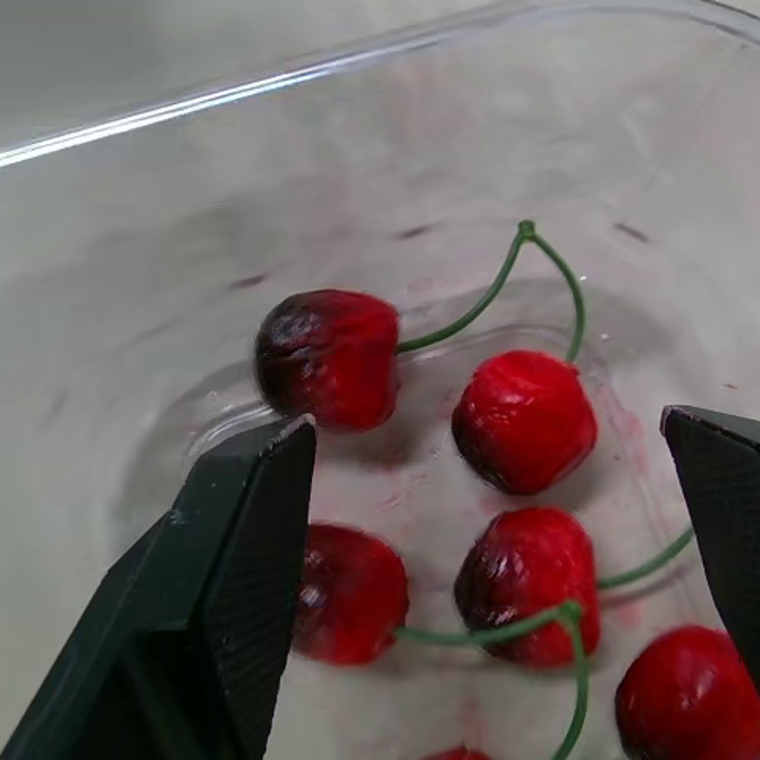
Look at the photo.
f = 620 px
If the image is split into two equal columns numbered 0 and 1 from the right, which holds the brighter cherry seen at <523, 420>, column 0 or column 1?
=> Column 0.
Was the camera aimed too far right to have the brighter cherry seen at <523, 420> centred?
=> No.
